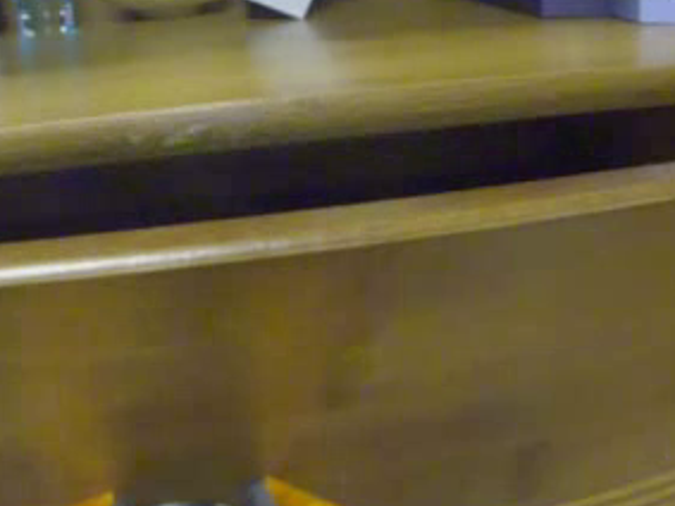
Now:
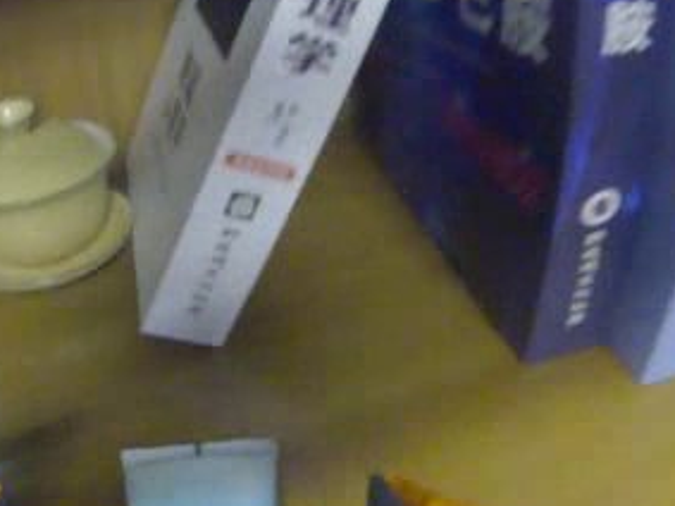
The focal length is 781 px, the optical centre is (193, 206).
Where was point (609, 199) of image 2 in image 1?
out of view
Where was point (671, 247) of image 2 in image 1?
out of view
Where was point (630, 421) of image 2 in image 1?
[623, 30]
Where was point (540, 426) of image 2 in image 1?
[546, 29]
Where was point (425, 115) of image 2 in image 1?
out of view
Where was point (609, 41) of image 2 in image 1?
out of view
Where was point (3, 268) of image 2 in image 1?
out of view
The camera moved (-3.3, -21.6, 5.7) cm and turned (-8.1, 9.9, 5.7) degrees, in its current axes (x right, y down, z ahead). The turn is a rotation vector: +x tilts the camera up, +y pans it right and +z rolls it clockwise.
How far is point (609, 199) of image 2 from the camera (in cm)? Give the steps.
In image 1: out of view, so can't triangulate
Depth ≈ 21.9 cm
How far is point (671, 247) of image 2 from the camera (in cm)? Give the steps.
In image 1: out of view, so can't triangulate
Depth ≈ 21.2 cm
